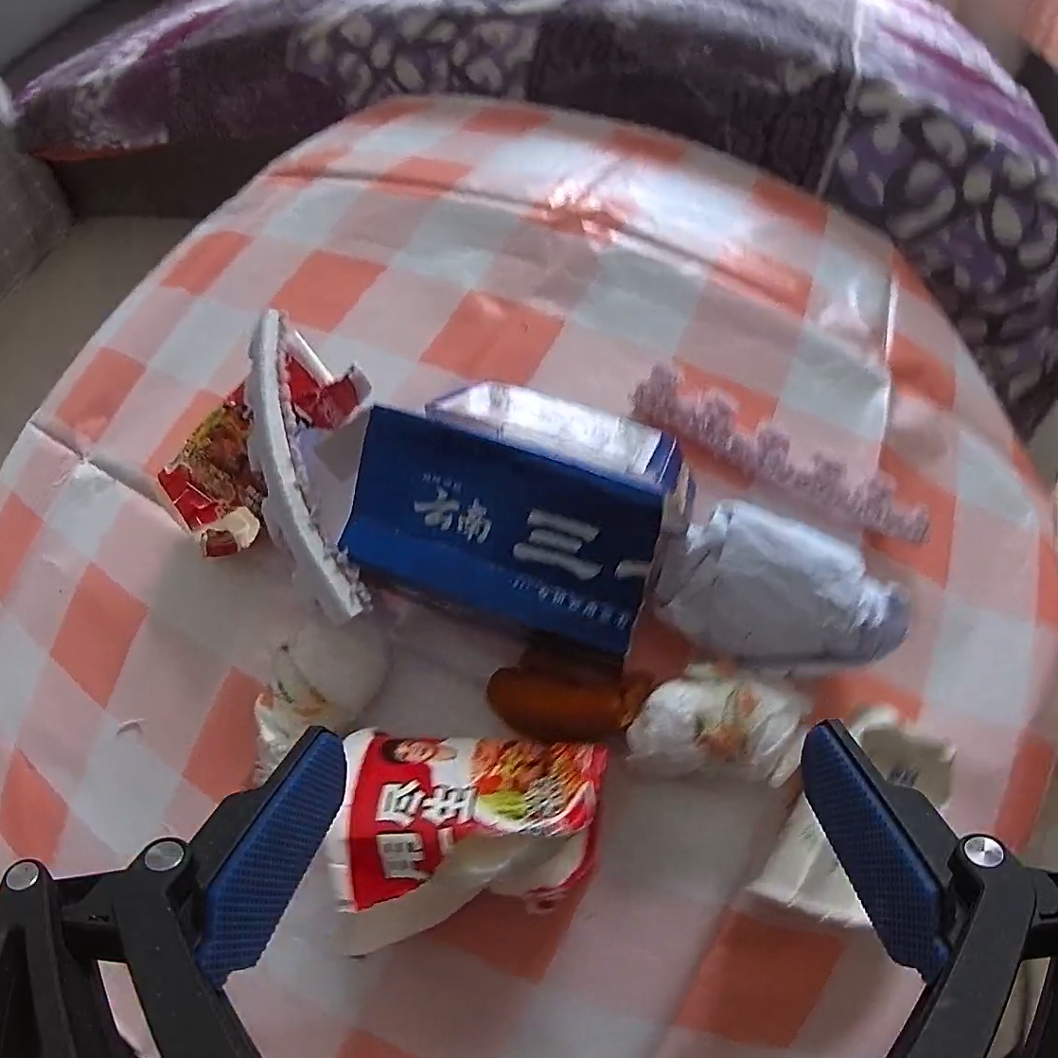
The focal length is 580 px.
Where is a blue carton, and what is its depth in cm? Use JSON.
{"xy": [525, 533], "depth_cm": 18.0}
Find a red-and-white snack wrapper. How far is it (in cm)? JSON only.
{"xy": [435, 823], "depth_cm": 14.5}
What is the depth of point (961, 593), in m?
0.23
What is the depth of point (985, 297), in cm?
36.3
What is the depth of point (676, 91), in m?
0.35
